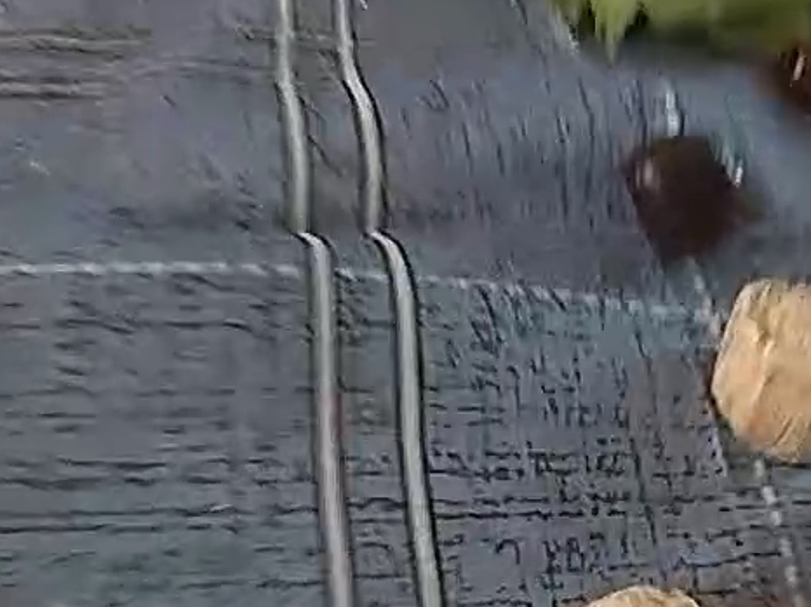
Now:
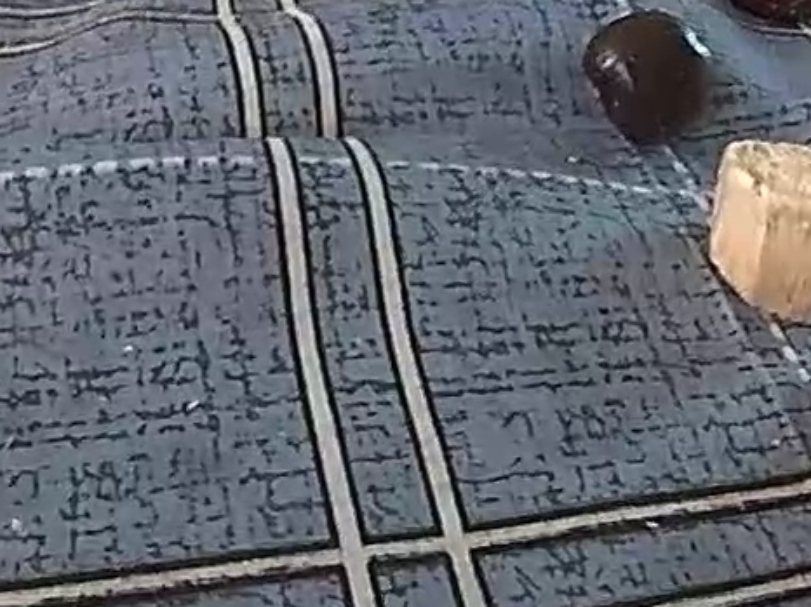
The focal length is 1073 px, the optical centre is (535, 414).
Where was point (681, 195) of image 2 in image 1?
[695, 317]
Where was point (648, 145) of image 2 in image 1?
[674, 258]
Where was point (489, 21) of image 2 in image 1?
[538, 114]
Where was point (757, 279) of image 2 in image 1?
[750, 420]
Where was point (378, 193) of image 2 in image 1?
[408, 311]
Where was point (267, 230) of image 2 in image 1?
[301, 342]
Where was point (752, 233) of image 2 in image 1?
[751, 383]
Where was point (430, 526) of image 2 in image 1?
out of view
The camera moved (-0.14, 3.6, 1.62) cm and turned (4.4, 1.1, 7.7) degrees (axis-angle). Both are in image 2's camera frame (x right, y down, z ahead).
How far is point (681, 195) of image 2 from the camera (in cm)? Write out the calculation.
Same point in image 1: (695, 317)
Lens distortion: small
Corrected for the turn = (695, 317) rotated by (-4.4, -1.1, -7.7) degrees = (665, 381)
Parallax in y = 381 - 195 = 186 px
Pixels from centre = 381 - 414 = -33 px
Depth = (focal length * move down - pixels from centre * move ahead) / parallax = (1073 * 3.6 - (-33) * 1.62) / 186 = (3862.8 - (-53.46)) / 186 = 3916.26 / 186 = 21.1 cm
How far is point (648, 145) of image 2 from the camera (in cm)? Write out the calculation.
Same point in image 1: (674, 258)
Lens distortion: small
Corrected for the turn = (674, 258) rotated by (-4.4, -1.1, -7.7) degrees = (636, 326)
Parallax in y = 326 - 145 = 181 px
Pixels from centre = 326 - 414 = -88 px
Depth = (focal length * move down - pixels from centre * move ahead) / parallax = (1073 * 3.6 - (-88) * 1.62) / 181 = (3862.8 - (-142.56)) / 181 = 4005.36 / 181 = 22.1 cm
